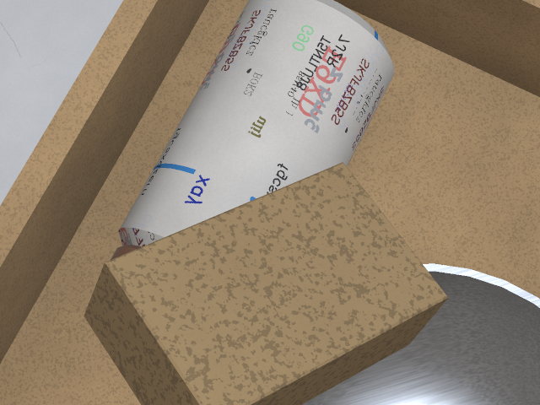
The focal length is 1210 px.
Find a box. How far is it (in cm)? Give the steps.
Position in the image: (264, 299)
Edges: (118, 369), (409, 246)
Span in pixels = √((409 - 118)² + (369 - 246)²) = 316 px
Physical span ≈ 11.2 cm
Depth = focal length · physical span / span in pixels = 1210 · 11.2 / 316 = 42.9 cm
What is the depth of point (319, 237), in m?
0.424
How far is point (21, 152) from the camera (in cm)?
53.4
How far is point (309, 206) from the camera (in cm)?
43.0
